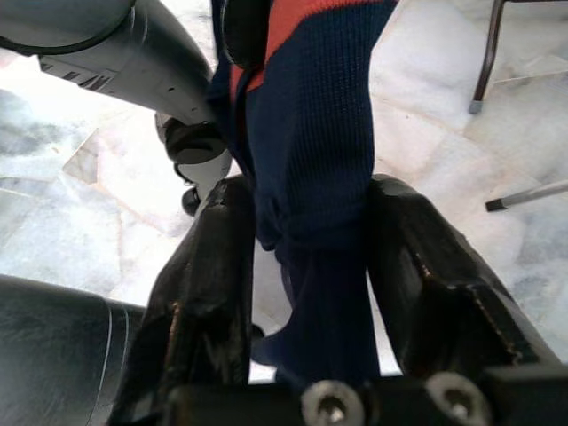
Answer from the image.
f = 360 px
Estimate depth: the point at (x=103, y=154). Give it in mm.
862 millimetres

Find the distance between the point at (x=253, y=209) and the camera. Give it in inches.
3.3 inches

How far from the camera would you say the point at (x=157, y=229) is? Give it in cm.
80.4 centimetres

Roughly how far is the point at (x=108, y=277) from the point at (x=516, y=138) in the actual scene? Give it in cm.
98.2 centimetres

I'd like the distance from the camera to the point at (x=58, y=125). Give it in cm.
89.1 centimetres

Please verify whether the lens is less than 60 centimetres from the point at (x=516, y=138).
No

